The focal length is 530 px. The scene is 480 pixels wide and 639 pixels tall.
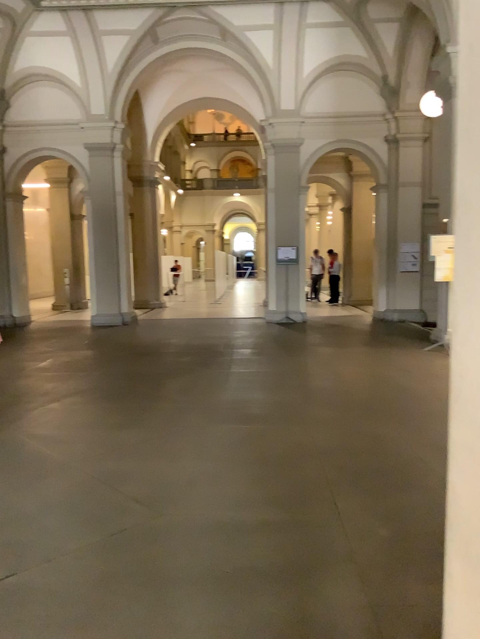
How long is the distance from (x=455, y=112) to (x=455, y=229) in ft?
0.72

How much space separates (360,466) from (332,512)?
0.74 metres

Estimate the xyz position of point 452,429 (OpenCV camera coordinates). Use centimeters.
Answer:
(41, 22, 102)

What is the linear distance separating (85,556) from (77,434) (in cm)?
196

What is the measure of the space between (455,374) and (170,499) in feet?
8.43

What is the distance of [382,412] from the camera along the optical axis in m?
4.94

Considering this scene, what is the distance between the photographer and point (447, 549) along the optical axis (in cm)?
103

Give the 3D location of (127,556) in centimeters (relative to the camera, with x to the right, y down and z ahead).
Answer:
(-54, 119, 260)

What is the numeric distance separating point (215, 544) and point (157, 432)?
6.23ft

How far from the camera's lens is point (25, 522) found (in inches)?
117

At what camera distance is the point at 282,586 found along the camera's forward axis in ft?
7.72

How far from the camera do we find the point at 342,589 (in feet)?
7.62

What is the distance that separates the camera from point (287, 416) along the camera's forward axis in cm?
485

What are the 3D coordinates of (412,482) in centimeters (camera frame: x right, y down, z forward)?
(112, 110, 344)

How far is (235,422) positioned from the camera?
4742 mm

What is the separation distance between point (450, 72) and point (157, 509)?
2.76 m

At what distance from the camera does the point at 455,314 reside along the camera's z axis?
39.6 inches

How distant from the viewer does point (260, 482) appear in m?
3.46
